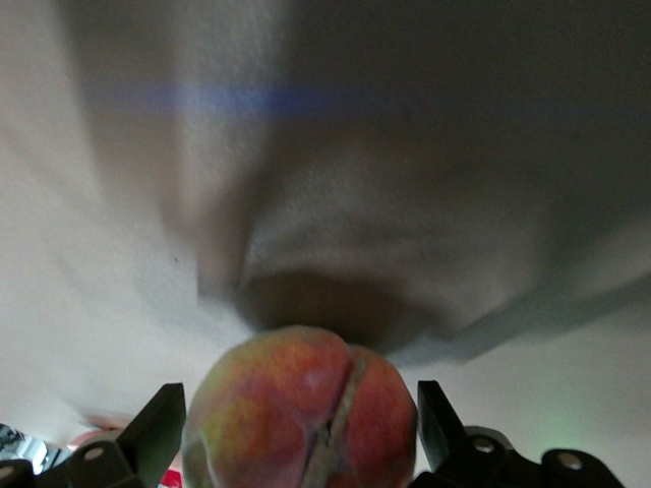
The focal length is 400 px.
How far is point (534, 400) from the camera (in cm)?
16.1
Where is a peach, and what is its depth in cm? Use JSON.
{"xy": [299, 409], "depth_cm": 12.0}
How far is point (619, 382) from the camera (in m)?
0.134
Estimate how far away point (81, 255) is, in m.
0.133
